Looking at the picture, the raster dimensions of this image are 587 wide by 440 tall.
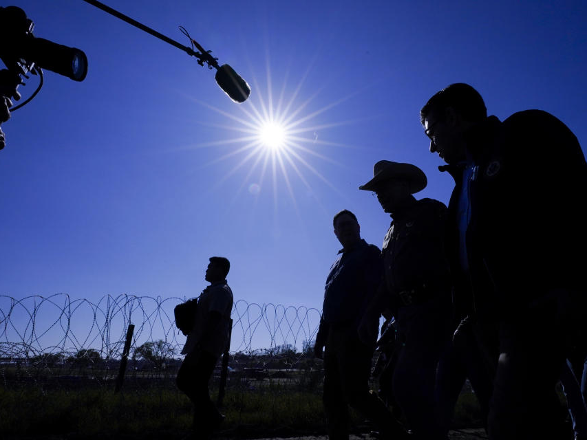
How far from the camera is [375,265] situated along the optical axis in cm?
349

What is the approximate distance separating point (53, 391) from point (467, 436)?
646 cm

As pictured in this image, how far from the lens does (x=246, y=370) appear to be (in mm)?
21568

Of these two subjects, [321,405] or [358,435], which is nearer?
[358,435]

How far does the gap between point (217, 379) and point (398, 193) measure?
11.9 meters

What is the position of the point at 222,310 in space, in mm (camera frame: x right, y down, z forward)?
(-787, 1005, 4198)

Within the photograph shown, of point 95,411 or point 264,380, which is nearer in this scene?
point 95,411

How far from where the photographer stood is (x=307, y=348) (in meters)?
9.86

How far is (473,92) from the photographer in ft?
6.16

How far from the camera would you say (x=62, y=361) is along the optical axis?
5783mm

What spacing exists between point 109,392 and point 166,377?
3.23 ft

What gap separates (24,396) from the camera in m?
5.33

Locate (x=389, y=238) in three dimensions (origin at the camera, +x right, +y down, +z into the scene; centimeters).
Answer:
(74, 14, 296)

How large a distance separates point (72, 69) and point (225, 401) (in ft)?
18.6

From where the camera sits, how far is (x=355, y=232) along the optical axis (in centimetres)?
379

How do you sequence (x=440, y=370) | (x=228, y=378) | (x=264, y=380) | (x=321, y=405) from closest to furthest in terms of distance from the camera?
(x=440, y=370)
(x=321, y=405)
(x=228, y=378)
(x=264, y=380)

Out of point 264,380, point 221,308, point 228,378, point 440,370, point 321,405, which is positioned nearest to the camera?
point 440,370

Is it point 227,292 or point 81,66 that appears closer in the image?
point 81,66

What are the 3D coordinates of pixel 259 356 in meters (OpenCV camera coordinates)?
(-0.77, 3.13, 8.67)

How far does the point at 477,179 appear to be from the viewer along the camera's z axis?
1484 mm

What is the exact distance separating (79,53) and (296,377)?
36.8 feet

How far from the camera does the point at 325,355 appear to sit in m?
3.37

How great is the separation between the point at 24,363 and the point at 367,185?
5678 millimetres
